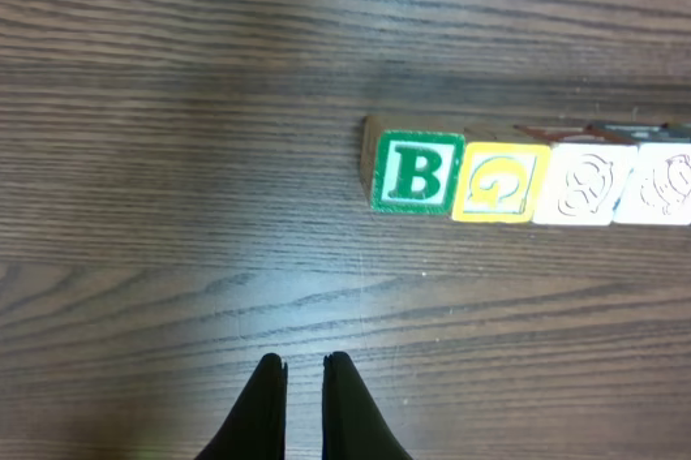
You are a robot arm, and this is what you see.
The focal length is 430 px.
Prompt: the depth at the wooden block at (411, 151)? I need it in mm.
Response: about 144 millimetres

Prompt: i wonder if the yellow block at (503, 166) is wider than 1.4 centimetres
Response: yes

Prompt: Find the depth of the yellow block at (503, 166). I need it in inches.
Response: about 5.8 inches

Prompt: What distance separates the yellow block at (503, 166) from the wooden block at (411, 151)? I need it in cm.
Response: about 3.3 centimetres

